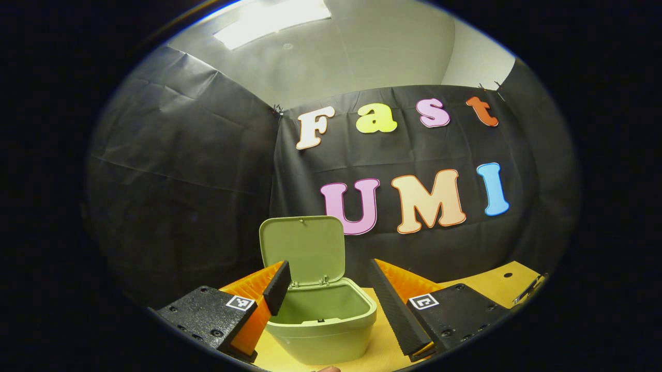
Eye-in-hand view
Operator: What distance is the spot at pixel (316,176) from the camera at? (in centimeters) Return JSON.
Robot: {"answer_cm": 86.5}
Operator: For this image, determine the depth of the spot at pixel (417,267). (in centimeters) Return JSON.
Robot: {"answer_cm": 59.1}
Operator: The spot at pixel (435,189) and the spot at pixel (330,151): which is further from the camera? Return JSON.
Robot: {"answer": "spot at pixel (330,151)"}
